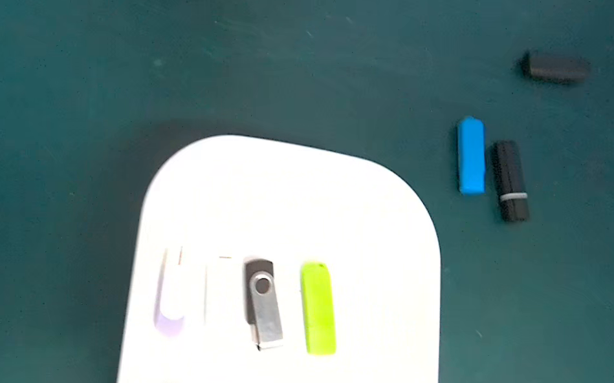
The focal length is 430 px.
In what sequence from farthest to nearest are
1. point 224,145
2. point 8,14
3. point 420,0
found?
point 420,0
point 8,14
point 224,145

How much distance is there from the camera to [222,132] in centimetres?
30.1

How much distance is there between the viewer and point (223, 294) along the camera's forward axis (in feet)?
0.887

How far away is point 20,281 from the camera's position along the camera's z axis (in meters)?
0.227

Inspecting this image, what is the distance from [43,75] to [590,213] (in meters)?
0.405

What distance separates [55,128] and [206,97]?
4.07 inches

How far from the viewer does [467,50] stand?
393mm

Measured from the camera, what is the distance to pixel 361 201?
10.83 inches

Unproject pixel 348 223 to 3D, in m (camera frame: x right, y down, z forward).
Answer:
(0.023, 0.021, 0.300)

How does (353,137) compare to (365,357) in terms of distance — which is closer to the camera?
(365,357)

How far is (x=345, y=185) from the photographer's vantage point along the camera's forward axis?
10.30 inches

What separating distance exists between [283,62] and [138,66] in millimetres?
104

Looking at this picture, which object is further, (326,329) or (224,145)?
(326,329)

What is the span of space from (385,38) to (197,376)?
26.9cm

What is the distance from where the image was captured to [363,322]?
30.3 cm

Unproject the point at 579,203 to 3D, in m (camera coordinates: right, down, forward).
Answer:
(0.191, 0.013, 0.393)

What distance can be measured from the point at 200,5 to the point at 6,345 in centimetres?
25.3

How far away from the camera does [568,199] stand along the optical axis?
390mm

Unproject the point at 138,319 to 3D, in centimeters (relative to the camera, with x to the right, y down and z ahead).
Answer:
(-8.9, 6.4, 21.3)

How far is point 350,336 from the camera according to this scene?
11.70 inches

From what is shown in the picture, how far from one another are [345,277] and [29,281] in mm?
206

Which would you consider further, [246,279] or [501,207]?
[501,207]

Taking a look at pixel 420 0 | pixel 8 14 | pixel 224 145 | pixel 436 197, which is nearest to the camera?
pixel 224 145
